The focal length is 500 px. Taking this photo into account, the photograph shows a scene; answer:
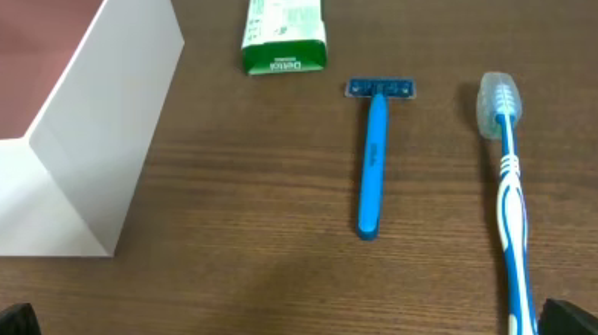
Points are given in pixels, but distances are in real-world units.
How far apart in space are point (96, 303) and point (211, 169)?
97 mm

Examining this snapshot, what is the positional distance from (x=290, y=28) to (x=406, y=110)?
0.313 feet

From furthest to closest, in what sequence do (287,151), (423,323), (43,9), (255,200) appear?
(43,9), (287,151), (255,200), (423,323)

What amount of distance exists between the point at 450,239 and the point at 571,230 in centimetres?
5.8

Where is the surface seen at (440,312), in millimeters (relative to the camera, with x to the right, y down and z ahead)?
(63, 65, 226)

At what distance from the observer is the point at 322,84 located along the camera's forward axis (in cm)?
33.3

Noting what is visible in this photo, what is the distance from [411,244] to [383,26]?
187 millimetres

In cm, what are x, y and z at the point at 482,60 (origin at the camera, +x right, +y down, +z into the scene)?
(12.2, -7.2, 33.3)

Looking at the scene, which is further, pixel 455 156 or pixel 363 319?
pixel 455 156

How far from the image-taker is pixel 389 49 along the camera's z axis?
13.79 inches

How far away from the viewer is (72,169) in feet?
0.743

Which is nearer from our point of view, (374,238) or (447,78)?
(374,238)

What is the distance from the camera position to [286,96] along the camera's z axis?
329 millimetres

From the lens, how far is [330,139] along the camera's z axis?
0.986 ft

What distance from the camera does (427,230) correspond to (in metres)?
0.253

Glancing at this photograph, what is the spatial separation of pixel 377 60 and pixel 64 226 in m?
0.225

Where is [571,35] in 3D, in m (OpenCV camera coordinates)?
(0.185, -0.090, 0.340)

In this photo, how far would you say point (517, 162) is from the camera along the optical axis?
275 mm

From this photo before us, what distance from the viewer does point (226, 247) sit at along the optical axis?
25.9 centimetres

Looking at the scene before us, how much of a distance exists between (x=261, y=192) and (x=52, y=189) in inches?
4.30

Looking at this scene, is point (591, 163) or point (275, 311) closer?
point (275, 311)

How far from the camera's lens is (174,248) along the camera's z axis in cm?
26.1

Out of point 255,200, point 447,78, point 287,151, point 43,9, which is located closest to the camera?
point 255,200
